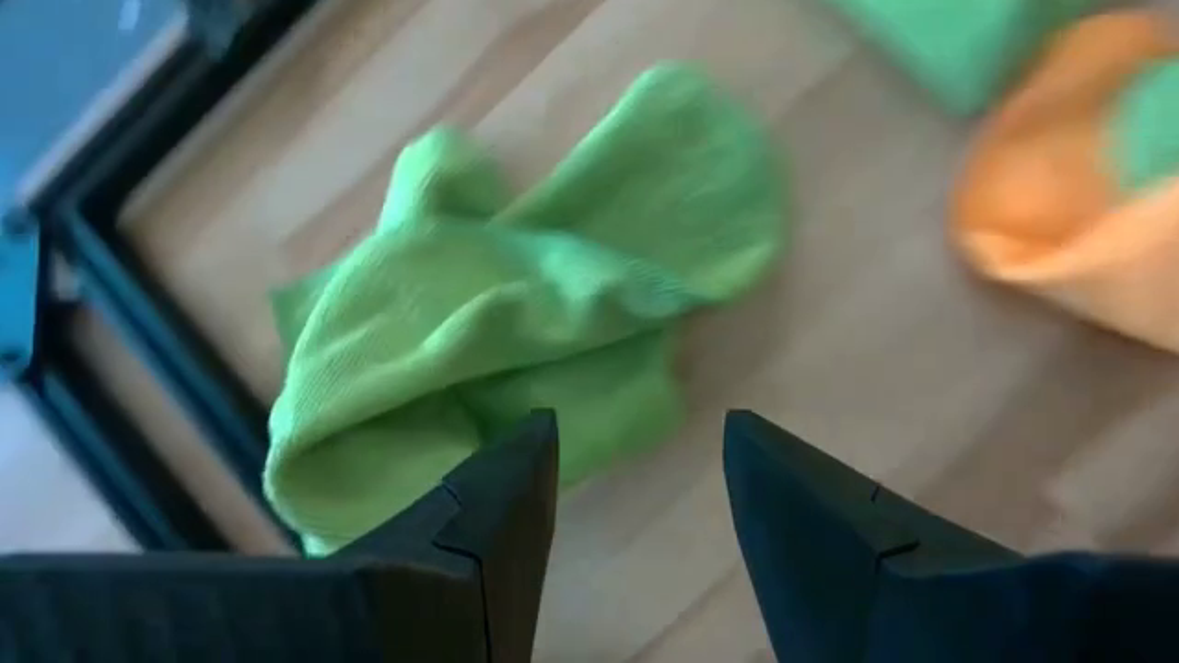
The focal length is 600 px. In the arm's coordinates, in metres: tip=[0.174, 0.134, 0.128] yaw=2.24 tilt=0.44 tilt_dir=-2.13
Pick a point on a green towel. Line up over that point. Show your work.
Green towel: pixel (501, 310)
Spot straight below the gripper: (670, 406)
Gap right in the image ~ -0.058 m
Gap up in the image ~ 0.036 m
Image right, in the arm's axes = (cos(yaw), sin(yaw)) = (cos(2.24), sin(2.24)) = (-0.620, 0.784)
Image up, in the arm's axes = (-sin(yaw), cos(yaw)) = (-0.784, -0.620)
Move = gap right * image right + gap up * image up = -0.058 * (-0.620, 0.784) + 0.036 * (-0.784, -0.620) = (0.008, -0.068) m
New position = tip + move = (0.174, 0.134) + (0.008, -0.068) = (0.182, 0.066) m
Length of the move = sqrt(0.008**2 + (-0.068)**2) = 0.068 m
Lined up before moving (within 0.02 m)? 0.068 >= 0.02, so no
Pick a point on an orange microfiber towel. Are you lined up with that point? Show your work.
Orange microfiber towel: pixel (1065, 201)
Spot straight below the gripper: (670, 406)
Gap right in the image ~ 0.150 m
Gap up in the image ~ 0.079 m
Image right, in the arm's axes = (cos(yaw), sin(yaw)) = (cos(2.24), sin(2.24)) = (-0.620, 0.784)
Image up, in the arm's axes = (-sin(yaw), cos(yaw)) = (-0.784, -0.620)
Move = gap right * image right + gap up * image up = 0.150 * (-0.620, 0.784) + 0.079 * (-0.784, -0.620) = (-0.155, 0.069) m
New position = tip + move = (0.174, 0.134) + (-0.155, 0.069) = (0.019, 0.203) m
Length of the move = sqrt((-0.155)**2 + 0.069**2) = 0.170 m
Lined up (within 0.02 m)? 0.170 >= 0.02, so no
